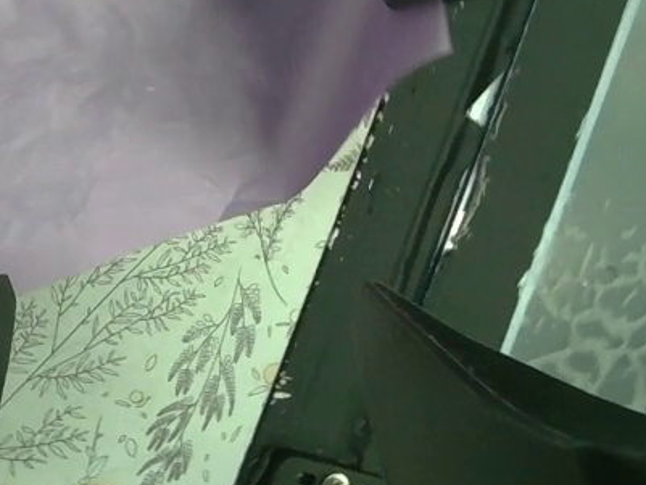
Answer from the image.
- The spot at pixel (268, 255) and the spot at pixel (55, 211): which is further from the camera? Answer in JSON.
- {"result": "spot at pixel (268, 255)"}
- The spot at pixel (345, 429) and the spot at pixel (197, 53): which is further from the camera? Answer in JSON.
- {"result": "spot at pixel (345, 429)"}
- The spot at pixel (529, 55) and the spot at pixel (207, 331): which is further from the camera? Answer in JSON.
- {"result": "spot at pixel (529, 55)"}
